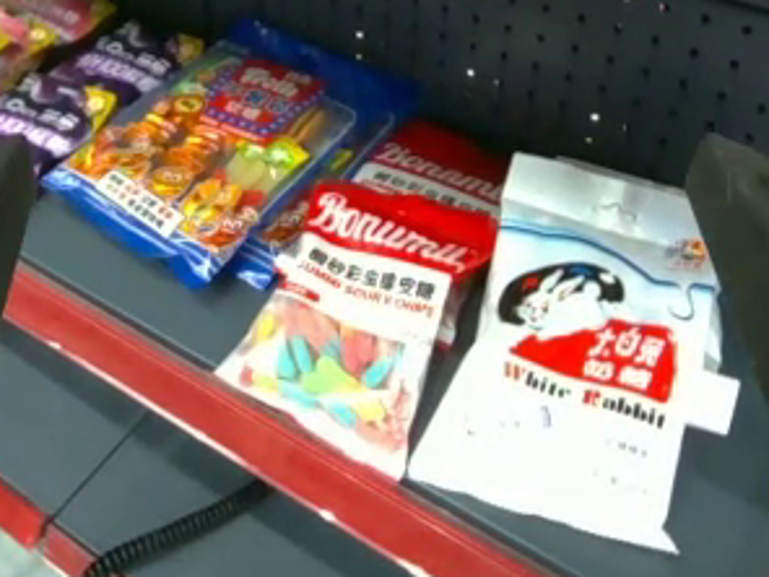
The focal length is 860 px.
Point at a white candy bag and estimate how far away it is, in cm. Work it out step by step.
Pixel: (585, 380)
Endpoints: (483, 313), (732, 398)
Apparent size = sqrt((732 - 483)^2 + (398 - 313)^2) = 263 px
Real size: about 14.4 cm
Distance from the camera = focal length * real size / apparent size = 860 * 14.4 / 263 = 47.1 cm
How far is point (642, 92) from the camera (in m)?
0.58
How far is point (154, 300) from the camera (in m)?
0.57
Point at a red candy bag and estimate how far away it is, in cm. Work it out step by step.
Pixel: (331, 354)
Endpoints: (308, 426), (400, 196)
Apparent size = sqrt((400 - 308)^2 + (426 - 196)^2) = 248 px
Real size: about 16.2 cm
Distance from the camera = focal length * real size / apparent size = 860 * 16.2 / 248 = 56.2 cm
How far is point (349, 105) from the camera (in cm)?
67.1
